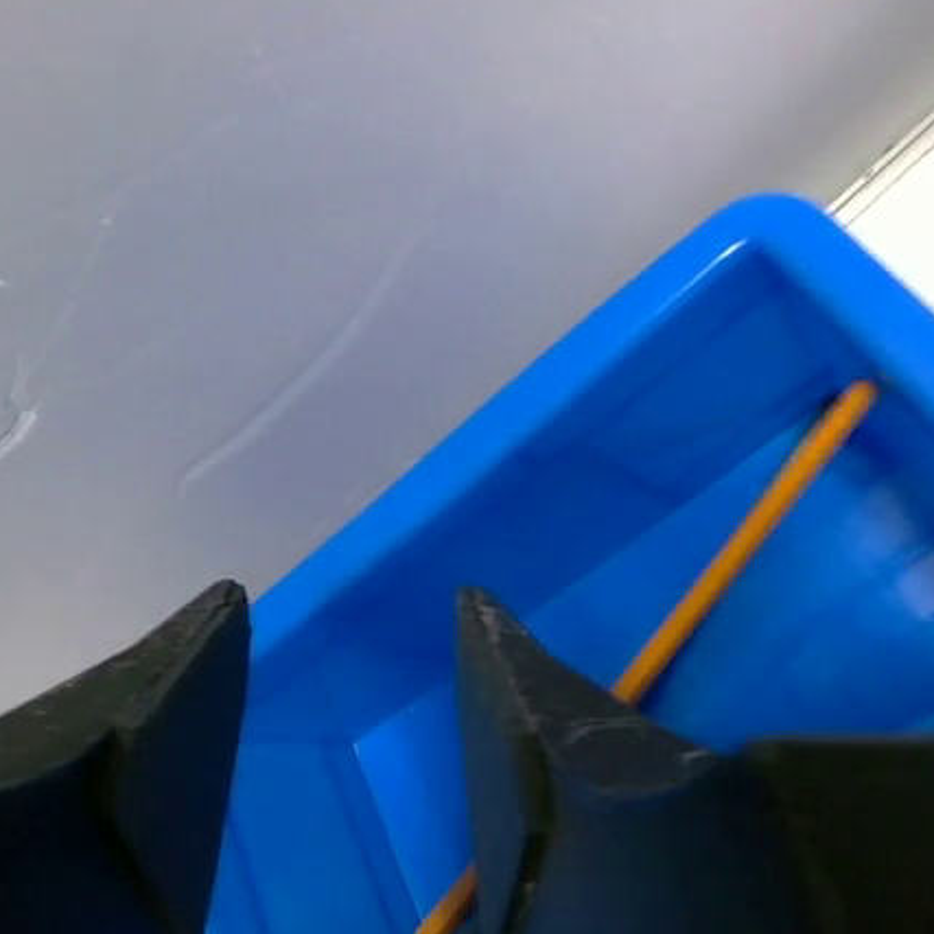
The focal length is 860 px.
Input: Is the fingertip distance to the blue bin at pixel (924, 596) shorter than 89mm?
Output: No
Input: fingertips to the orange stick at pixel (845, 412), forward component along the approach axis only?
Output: Roughly 60mm
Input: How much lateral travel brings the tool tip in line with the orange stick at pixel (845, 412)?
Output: 112mm to the right
